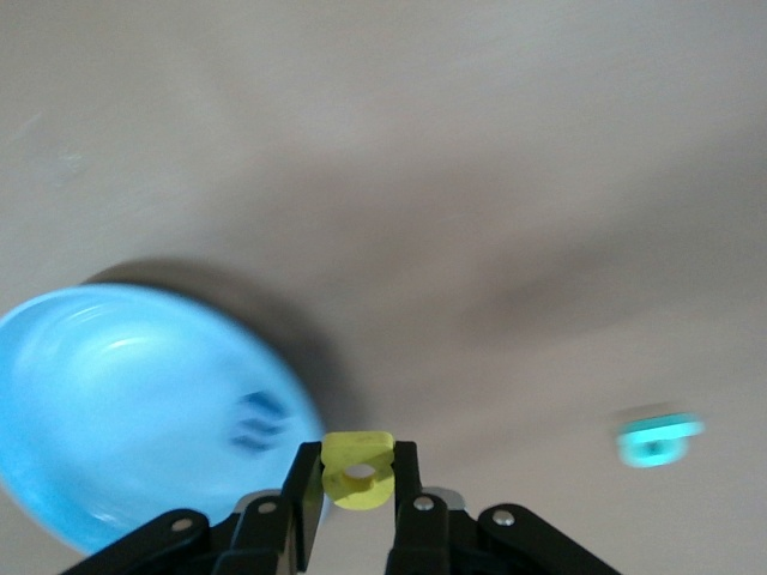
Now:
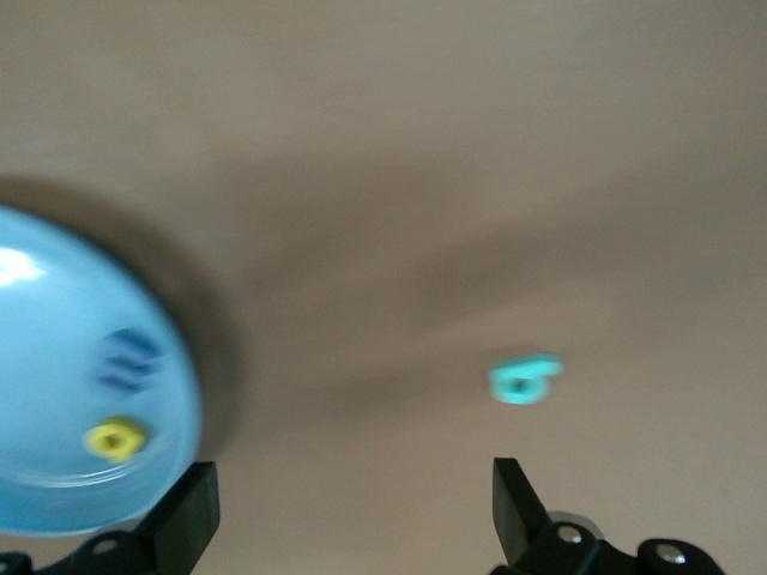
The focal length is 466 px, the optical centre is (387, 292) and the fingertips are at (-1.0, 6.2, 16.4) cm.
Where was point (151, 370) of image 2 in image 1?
[280, 430]
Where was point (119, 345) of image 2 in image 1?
[251, 409]
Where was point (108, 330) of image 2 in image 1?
[239, 393]
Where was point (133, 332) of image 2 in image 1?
[264, 396]
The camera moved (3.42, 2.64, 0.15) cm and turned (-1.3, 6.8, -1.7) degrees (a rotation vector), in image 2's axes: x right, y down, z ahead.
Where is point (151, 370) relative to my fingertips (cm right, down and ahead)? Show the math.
Same point in image 1: (280, 430)
Lens distortion: small
Without the rotation = (280, 430) rotated by (1.3, -6.8, 1.7) degrees = (217, 419)
Parallax in x = 217 − 151 = 66 px
Pixels from centre = 217 − 387 = -170 px
Depth = (focal length × move right − pixels from centre × move ahead) / parallax = (466 × 3.42 − (-170) × 0.15) / 66 = (1593.72 − (-25.5)) / 66 = 1619.22 / 66 = 24.5 cm
Right of the camera = (x − centre x) × depth / focal length = (151 − 387) × 24.5 / 466 = -12.4 cm
Down from the camera = (y − centre y) × depth / focal length = (370 − 292) × 24.5 / 466 = 4.1 cm
Offset = (right, down, depth) − fingertips = (-12.4, 4.1, 24.5) − (-1.0, 6.2, 16.4) = (-11.4, -2.1, 8.1) cm
Between the fingers? no
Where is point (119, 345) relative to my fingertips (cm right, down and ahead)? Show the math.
Same point in image 1: (251, 409)
Lens distortion: small
Without the rotation = (251, 409) rotated by (1.3, -6.8, 1.7) degrees = (186, 398)
Parallax in x = 186 − 119 = 67 px
Pixels from centre = 186 − 387 = -201 px
Depth = (focal length × move right − pixels from centre × move ahead) / parallax = (466 × 3.42 − (-201) × 0.15) / 67 = (1593.72 − (-30.15)) / 67 = 1623.87 / 67 = 24.2 cm
Right of the camera ≈ -14.1 cm
Down from the camera ≈ 2.8 cm
Offset = (right, down, depth) − fingertips = (-14.1, 2.8, 24.2) − (-1.0, 6.2, 16.4) = (-13.1, -3.4, 7.8) cm
Between the fingers? no
